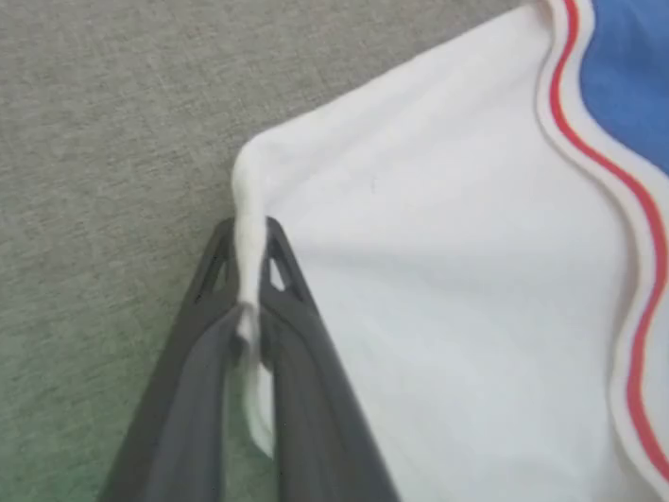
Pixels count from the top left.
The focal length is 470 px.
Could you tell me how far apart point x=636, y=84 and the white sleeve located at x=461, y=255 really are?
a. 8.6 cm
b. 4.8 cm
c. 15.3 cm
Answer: a
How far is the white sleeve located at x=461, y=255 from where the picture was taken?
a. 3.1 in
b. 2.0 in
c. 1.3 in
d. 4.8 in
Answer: d
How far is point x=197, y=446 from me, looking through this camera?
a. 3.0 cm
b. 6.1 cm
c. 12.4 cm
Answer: b
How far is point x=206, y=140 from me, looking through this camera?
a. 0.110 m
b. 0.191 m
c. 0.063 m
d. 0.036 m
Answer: a
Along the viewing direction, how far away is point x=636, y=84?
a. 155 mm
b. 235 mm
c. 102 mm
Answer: a
